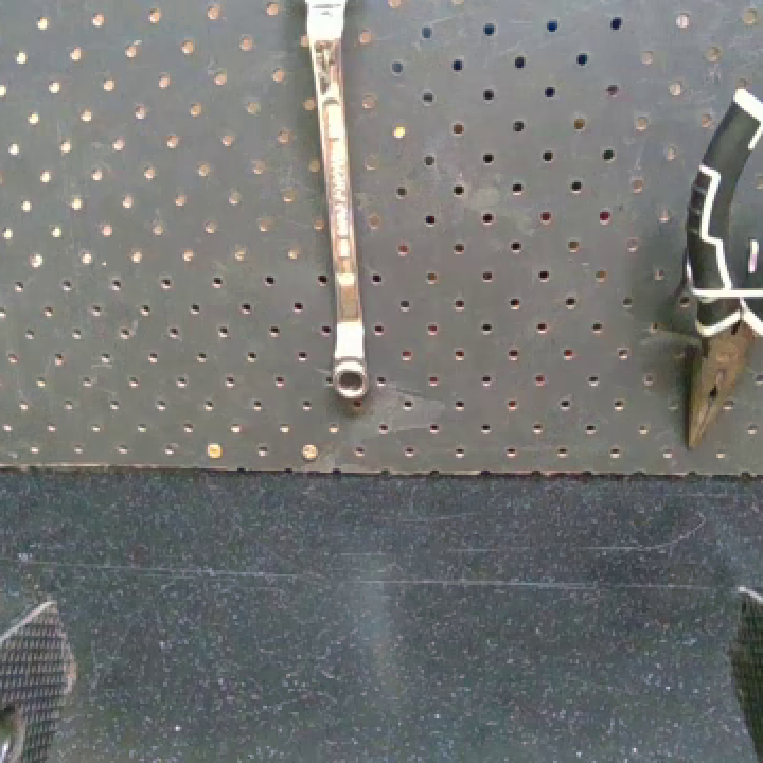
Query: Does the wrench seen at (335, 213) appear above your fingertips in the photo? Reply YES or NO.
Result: YES.
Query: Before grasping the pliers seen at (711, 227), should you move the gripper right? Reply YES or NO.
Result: YES.
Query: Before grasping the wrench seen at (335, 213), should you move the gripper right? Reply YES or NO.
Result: NO.
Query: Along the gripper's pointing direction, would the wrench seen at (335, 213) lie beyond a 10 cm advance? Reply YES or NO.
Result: YES.
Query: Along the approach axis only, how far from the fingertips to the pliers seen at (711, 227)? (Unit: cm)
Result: 21
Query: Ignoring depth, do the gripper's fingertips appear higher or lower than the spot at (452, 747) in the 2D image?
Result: Higher.
